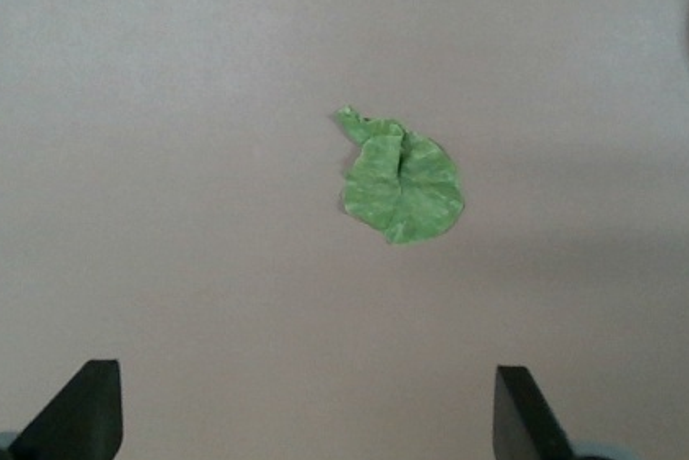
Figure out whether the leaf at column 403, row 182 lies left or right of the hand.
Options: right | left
right

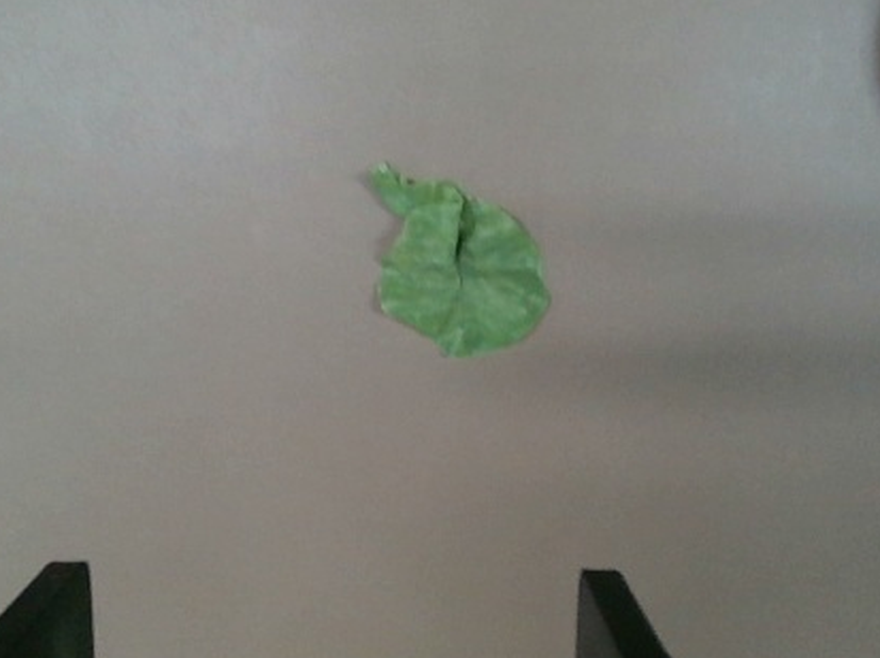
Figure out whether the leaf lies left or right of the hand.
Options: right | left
right

